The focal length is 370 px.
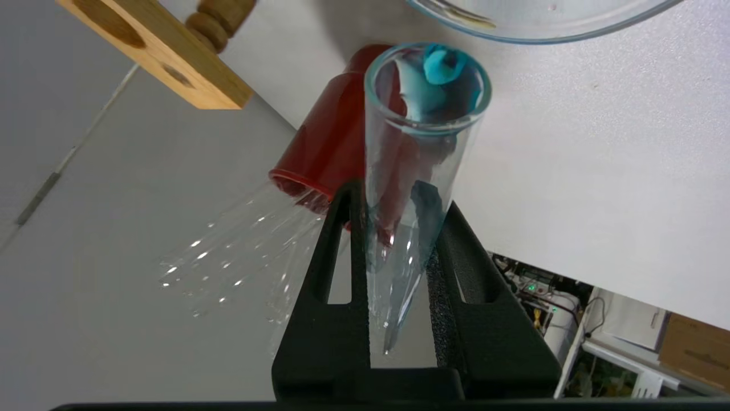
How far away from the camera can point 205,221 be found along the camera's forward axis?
0.369 meters

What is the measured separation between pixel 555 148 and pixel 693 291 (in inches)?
7.67

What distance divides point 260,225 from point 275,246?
37mm

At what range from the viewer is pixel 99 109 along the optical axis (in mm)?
285

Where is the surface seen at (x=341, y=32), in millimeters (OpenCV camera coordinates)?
(-11, -97, 210)

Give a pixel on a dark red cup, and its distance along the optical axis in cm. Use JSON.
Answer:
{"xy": [331, 143], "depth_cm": 17.8}

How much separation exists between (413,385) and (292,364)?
23 mm

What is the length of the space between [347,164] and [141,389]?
346mm

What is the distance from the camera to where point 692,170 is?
172mm

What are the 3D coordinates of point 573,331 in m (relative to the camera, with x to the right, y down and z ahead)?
(1.323, 0.802, 2.275)

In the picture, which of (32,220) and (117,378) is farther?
(117,378)

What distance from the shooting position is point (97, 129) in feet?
0.944

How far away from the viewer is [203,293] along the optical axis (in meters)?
0.386

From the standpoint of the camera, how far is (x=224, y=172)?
0.369 meters

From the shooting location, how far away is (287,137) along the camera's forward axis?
1.346ft

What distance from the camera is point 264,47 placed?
27.0 cm

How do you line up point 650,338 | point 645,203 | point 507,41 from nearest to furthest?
point 507,41, point 645,203, point 650,338

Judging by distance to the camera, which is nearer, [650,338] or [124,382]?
[124,382]
